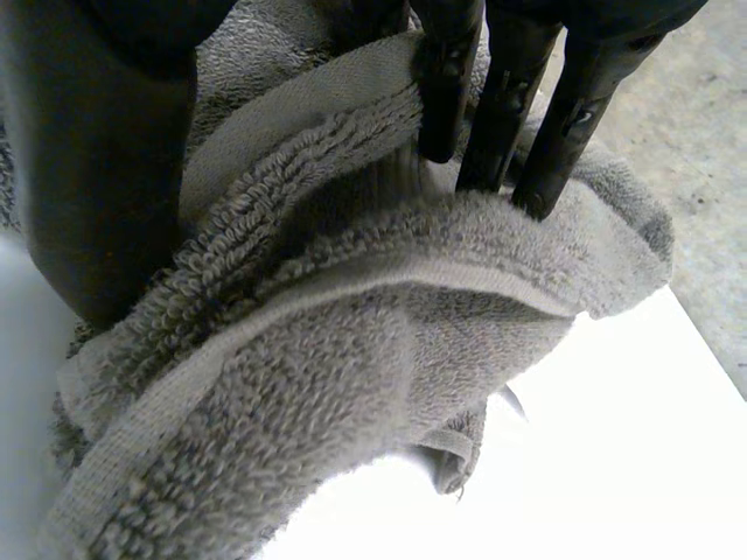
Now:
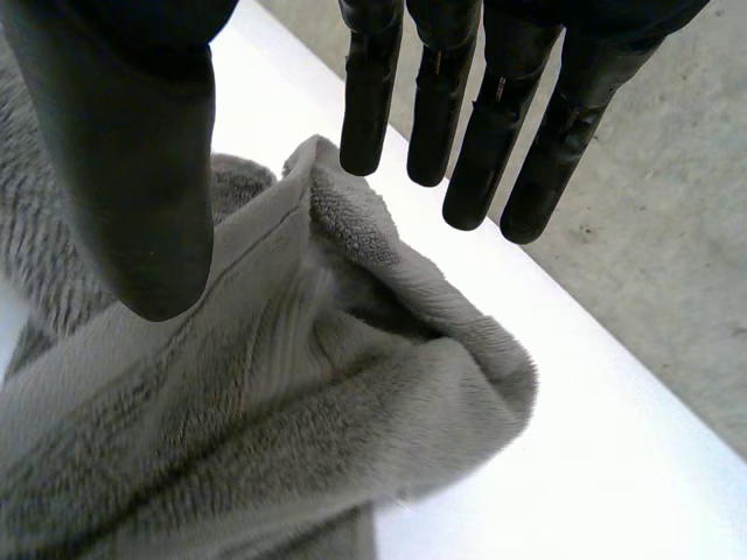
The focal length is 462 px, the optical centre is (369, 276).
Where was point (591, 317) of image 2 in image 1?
[672, 296]
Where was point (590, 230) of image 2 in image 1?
[703, 200]
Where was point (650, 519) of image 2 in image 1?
[703, 512]
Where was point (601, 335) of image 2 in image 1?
[680, 316]
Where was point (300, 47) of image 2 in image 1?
out of view
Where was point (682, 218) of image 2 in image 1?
out of view
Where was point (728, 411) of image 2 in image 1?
out of view
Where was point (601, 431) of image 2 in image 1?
[667, 411]
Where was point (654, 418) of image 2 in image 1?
[719, 413]
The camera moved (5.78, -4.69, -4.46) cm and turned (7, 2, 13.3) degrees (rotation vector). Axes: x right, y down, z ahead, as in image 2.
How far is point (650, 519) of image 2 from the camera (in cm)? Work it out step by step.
In image 1: (703, 512)
Lens distortion: small
Without the rotation = (703, 512) rotated by (-7, -2, -13.3) degrees = (752, 493)
Parallax in x = 752 - 650 = 102 px
Pixels from centre = 752 - 369 = 383 px
Depth = (focal length * move right - pixels from centre * move ahead) / parallax = (462 * 5.78 - 383 * (-4.46)) / 102 = (2670.36 - (-1708.18)) / 102 = 4378.54 / 102 = 42.9 cm
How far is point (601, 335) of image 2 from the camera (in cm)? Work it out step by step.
In image 1: (680, 316)
Lens distortion: small
Without the rotation = (680, 316) rotated by (-7, -2, -13.3) degrees = (667, 301)
Parallax in x = 667 - 601 = 66 px
Pixels from centre = 667 - 369 = 298 px
Depth = (focal length * move right - pixels from centre * move ahead) / parallax = (462 * 5.78 - 298 * (-4.46)) / 66 = (2670.36 - (-1329.08)) / 66 = 3999.44 / 66 = 60.6 cm
